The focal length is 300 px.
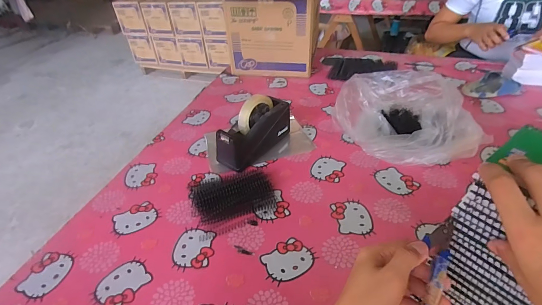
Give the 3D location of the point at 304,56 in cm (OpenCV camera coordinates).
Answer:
(11.6, -32.7, 104.2)

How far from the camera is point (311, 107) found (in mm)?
928

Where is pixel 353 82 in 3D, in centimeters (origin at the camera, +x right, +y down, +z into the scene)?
(21.3, -18.0, 78.9)

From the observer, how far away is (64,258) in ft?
1.82

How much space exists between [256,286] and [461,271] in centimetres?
29.2

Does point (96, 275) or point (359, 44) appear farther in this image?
point (359, 44)

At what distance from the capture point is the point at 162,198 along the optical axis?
0.66 m

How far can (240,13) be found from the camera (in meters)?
1.00

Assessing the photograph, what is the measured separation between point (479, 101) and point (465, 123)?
240 millimetres

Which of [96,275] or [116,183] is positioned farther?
[116,183]

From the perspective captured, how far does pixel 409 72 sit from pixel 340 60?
1.422 ft

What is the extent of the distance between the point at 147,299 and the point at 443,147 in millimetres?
655

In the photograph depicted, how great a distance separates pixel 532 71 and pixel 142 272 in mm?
1212

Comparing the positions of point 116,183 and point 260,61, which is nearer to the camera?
point 116,183

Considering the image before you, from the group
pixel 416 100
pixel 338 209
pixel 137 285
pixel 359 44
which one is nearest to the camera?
pixel 137 285

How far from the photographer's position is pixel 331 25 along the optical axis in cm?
242.4

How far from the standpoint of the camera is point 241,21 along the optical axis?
1018 mm

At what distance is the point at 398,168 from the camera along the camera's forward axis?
697mm

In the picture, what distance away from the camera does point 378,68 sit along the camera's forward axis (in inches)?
43.18

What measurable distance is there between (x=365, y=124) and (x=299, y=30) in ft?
1.46

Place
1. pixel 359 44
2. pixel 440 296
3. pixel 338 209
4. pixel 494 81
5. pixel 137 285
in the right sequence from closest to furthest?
1. pixel 440 296
2. pixel 137 285
3. pixel 338 209
4. pixel 494 81
5. pixel 359 44

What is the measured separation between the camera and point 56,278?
52.4 centimetres

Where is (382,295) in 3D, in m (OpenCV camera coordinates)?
(0.104, 0.133, 0.283)
